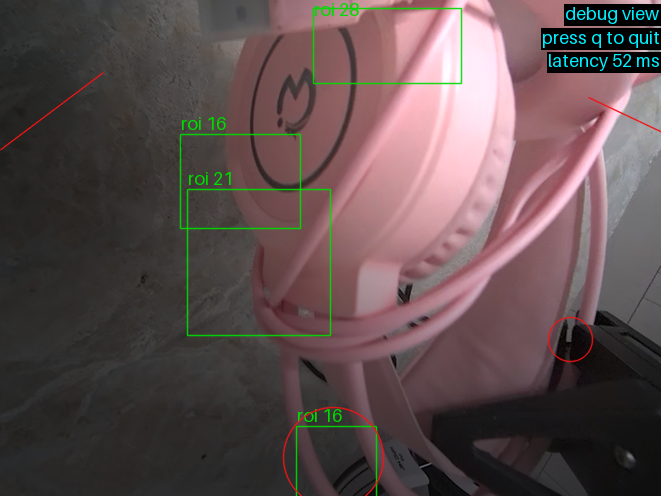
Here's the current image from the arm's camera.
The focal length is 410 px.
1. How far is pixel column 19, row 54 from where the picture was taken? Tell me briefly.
Roughly 17.9 centimetres.
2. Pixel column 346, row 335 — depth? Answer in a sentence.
I'd estimate 12.1 centimetres.
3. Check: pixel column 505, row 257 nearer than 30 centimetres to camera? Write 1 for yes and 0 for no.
1
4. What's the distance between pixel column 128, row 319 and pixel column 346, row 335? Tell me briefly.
Just about 21.5 centimetres.
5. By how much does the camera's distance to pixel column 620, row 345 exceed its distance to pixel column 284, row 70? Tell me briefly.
8.8 centimetres.
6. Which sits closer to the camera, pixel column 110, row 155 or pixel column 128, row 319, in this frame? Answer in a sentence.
Pixel column 110, row 155 is closer to the camera.
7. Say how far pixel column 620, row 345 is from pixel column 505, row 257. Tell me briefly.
Somewhere around 11.9 centimetres.
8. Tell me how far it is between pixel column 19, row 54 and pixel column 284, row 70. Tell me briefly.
Just about 16.2 centimetres.
